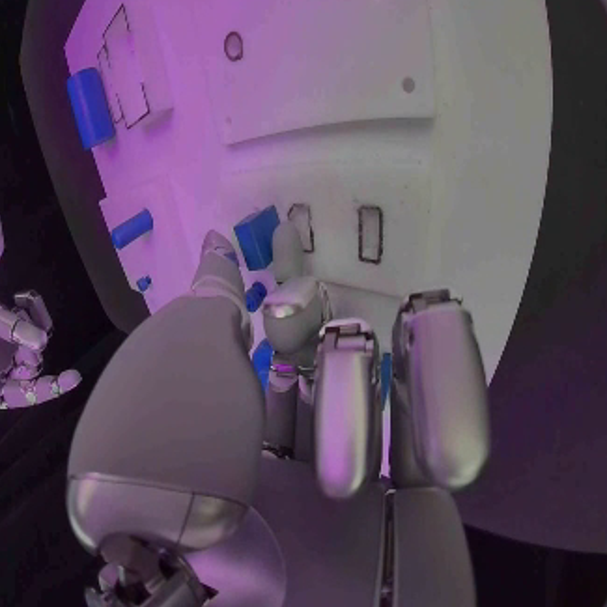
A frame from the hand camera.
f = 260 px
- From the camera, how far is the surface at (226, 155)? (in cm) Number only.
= 14.3
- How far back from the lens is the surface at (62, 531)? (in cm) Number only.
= 35.6
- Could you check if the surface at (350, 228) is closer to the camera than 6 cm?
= nope
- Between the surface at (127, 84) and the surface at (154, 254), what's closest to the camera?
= surface at (127, 84)
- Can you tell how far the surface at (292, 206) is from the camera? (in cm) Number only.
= 13.8
